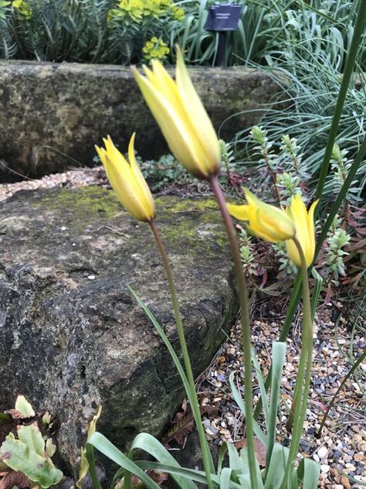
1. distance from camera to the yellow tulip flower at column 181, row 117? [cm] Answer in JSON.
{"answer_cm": 30.9}
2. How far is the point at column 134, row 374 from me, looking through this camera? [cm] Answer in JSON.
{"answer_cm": 53.6}
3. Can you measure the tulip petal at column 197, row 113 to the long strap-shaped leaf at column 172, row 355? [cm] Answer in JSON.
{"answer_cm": 16.8}
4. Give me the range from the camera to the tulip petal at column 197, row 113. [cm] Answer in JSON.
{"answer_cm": 31.0}
